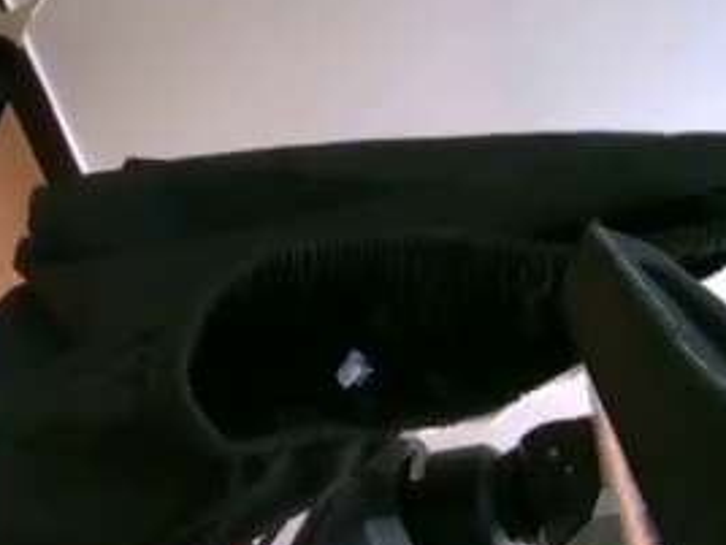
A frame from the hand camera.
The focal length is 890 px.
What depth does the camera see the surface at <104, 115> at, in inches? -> Roughly 70.5 in
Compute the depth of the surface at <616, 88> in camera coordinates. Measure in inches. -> Roughly 61.7 in
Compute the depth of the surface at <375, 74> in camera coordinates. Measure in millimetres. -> Roughly 1648 mm
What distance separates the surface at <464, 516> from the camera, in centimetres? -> Roughly 68.3 cm
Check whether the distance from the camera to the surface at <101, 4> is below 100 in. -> Yep
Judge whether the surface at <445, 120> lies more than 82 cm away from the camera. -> Yep
